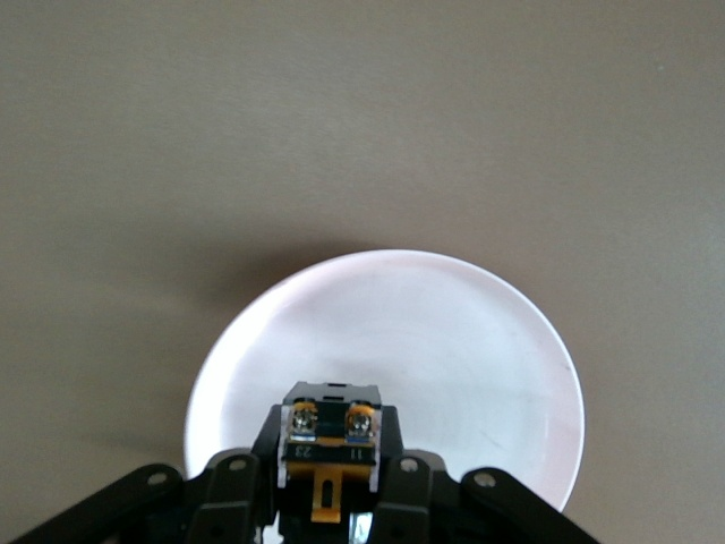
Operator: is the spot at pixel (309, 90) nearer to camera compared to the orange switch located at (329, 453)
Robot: no
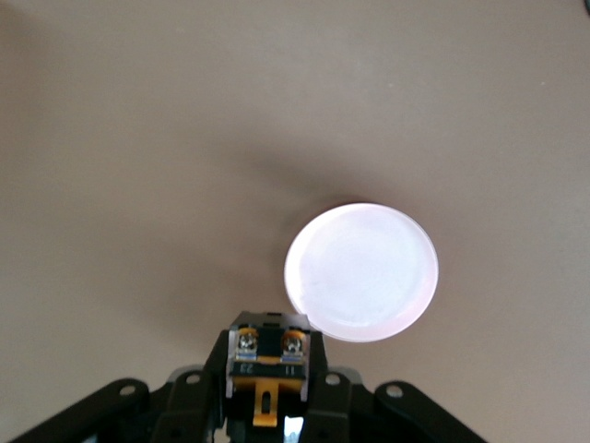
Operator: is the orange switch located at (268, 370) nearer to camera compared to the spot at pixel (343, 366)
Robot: yes
